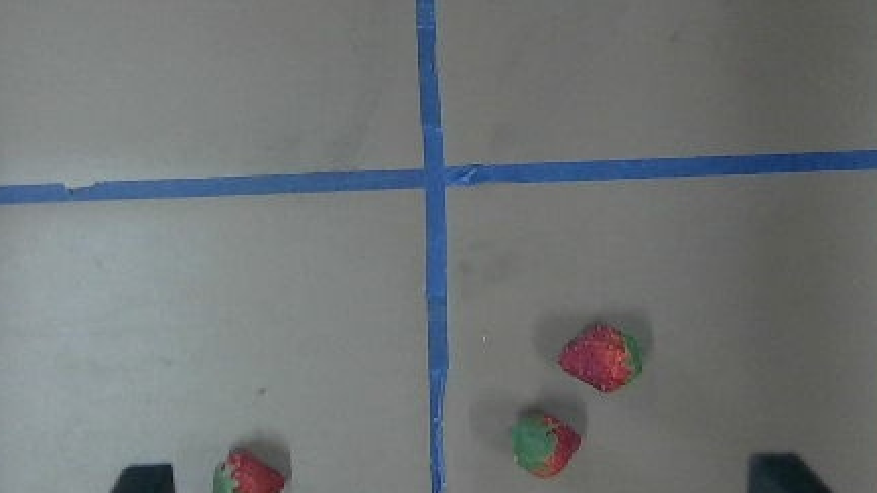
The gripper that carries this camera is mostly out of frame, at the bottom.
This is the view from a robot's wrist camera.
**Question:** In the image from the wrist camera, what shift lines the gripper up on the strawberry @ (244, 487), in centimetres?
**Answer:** left 8.5 / down 14.5

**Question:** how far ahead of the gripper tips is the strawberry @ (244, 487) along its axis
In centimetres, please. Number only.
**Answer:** 29.4

